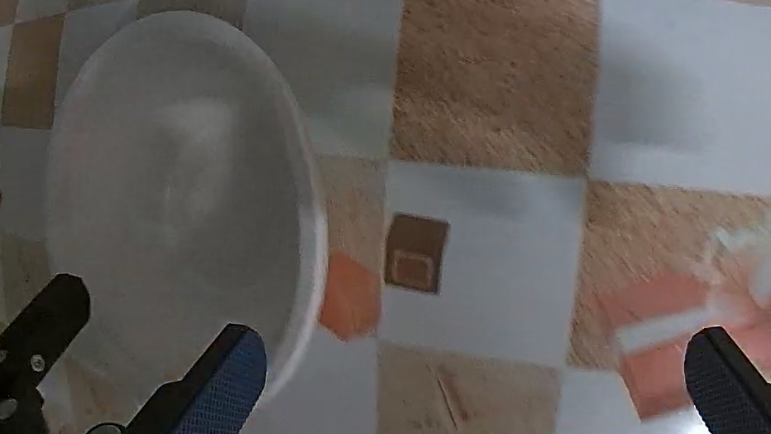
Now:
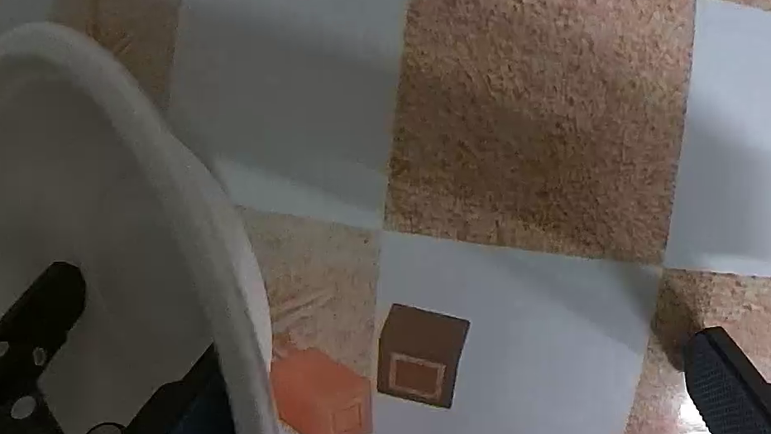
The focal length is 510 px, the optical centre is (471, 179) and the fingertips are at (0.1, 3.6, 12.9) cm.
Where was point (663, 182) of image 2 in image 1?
[583, 117]
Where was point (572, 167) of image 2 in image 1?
[516, 109]
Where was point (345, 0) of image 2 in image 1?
[358, 8]
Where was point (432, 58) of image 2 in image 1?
[419, 41]
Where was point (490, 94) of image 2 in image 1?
[458, 62]
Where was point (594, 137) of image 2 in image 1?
[531, 88]
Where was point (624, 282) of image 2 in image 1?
[560, 191]
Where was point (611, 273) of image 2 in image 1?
[549, 184]
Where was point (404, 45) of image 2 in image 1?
[400, 33]
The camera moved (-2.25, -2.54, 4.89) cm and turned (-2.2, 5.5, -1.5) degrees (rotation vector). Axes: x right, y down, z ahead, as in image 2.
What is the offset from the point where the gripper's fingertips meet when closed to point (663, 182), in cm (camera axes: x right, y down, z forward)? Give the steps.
Same point in image 1: (583, 117)
Lens distortion: small
Without the rotation = (583, 117) rotated by (2.2, -5.5, 1.5) degrees = (535, 100)
Parallax in x = 535 - 663 = -128 px
Pixels from centre = 535 - 471 = 64 px
Depth = (focal length · move right - pixels from centre · move ahead) / parallax = (510 · (-2.25) - 64 · 4.89) / (-128) = (-1147.5 - 312.96) / (-128) = -1460.46 / (-128) = 11.4 cm
Right of the camera ≈ 4.5 cm
Down from the camera ≈ 0.1 cm
Offset = (right, down, depth) - fingertips = (4.5, 0.1, 11.4) - (0.1, 3.6, 12.9) = (4.4, -3.5, -1.5) cm
If I closed now, would that point be between the fingertips? no
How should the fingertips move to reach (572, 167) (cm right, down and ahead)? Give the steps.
Same point in image 1: (516, 109)
Lens distortion: small
Without the rotation = (516, 109) rotated by (2.2, -5.5, 1.5) degrees = (469, 90)
Parallax in x = 469 - 572 = -103 px
Pixels from centre = 469 - 471 = -2 px
Depth = (focal length · move right - pixels from centre · move ahead) / parallax = (510 · (-2.25) - (-2) · 4.89) / (-103) = (-1147.5 - (-9.78)) / (-103) = -1137.72 / (-103) = 11.0 cm
Right of the camera = (x - centre x) · depth / focal length = (572 - 471) · 11.0 / 510 = 2.2 cm
Down from the camera = (y - centre y) · depth / focal length = (167 - 179) · 11.0 / 510 = -0.3 cm
Offset = (right, down, depth) - fingertips = (2.2, -0.3, 11.0) - (0.1, 3.6, 12.9) = (2.1, -3.9, -1.9) cm
If I closed now, would that point be between the fingertips? no
